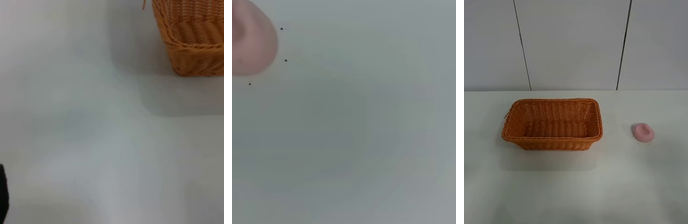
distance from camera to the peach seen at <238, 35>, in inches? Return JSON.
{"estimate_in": 18.7}
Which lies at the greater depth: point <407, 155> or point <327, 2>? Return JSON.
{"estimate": "point <327, 2>"}
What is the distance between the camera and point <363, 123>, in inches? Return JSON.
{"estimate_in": 18.5}
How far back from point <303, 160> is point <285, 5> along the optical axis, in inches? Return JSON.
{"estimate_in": 3.8}
